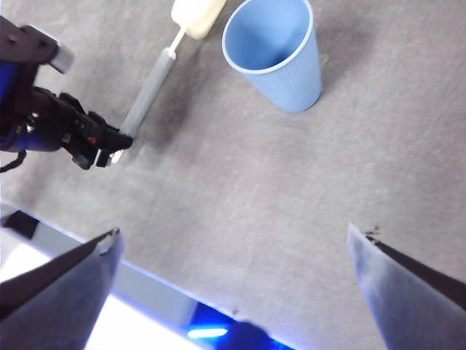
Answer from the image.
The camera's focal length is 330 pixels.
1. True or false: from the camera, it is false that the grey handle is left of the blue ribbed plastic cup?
False
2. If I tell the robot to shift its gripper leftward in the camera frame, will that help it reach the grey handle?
Yes
